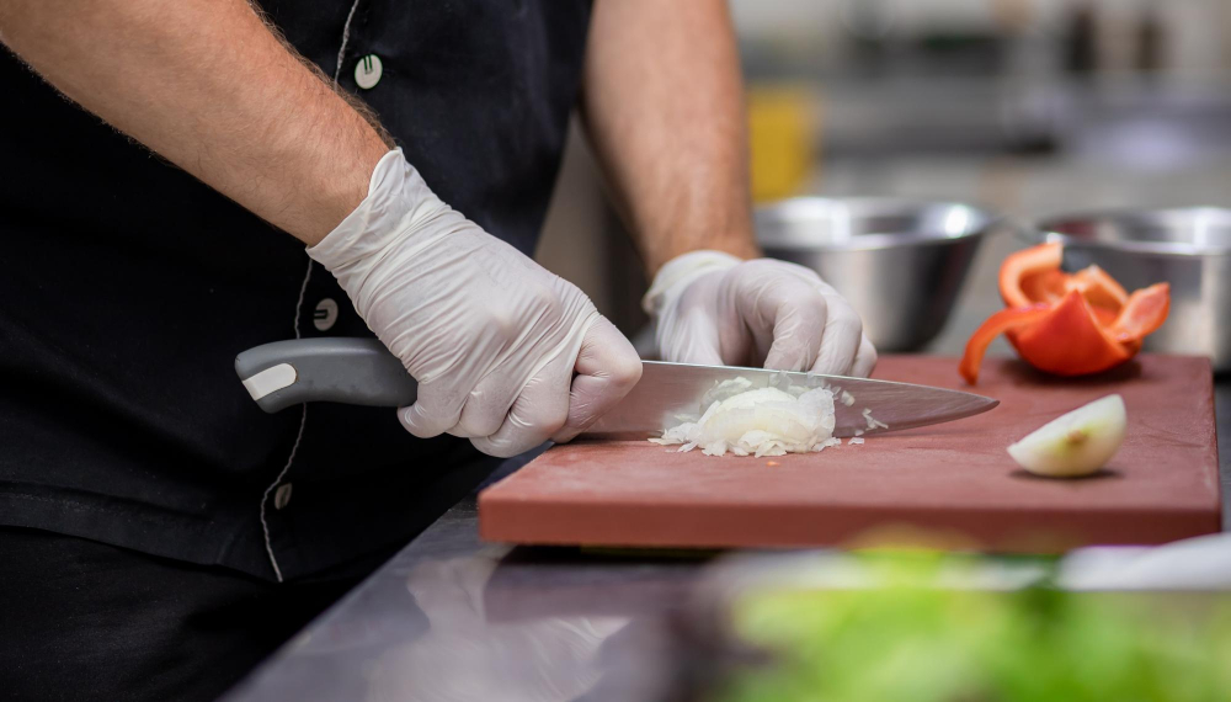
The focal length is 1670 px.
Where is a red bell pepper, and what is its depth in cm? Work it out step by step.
Position in the image: (1066, 315)
Edges: (970, 338), (1167, 310)
Size in pixels = sqrt((1167 - 970)**2 + (338 - 310)**2) = 199 px
True size ~ 9.6 cm
Depth = focal length * true size / size in pixels = 1670 * 9.6 / 199 = 80.6 cm
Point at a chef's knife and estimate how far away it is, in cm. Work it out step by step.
Position in the image: (629, 418)
Edges: (235, 368), (992, 405)
Size in pixels = sqrt((992 - 235)**2 + (405 - 368)**2) = 758 px
True size ~ 32.7 cm
Depth = focal length * true size / size in pixels = 1670 * 32.7 / 758 = 72.0 cm
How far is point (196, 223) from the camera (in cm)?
75.5
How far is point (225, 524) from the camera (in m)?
0.78
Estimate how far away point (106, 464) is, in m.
0.75
